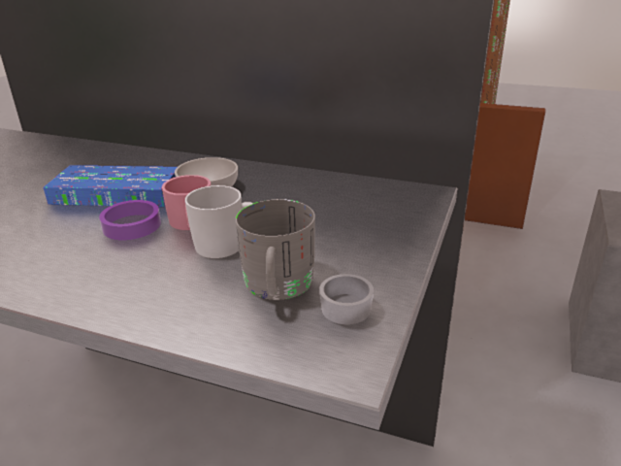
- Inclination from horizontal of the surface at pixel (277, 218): 89 deg
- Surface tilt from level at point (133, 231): 90 deg
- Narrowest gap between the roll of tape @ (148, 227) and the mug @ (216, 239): 3 in
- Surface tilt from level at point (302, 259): 88 deg
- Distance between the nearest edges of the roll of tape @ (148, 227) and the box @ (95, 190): 1 in
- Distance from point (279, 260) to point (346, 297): 4 in
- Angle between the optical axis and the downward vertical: 60 deg
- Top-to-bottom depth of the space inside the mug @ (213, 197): 3 in
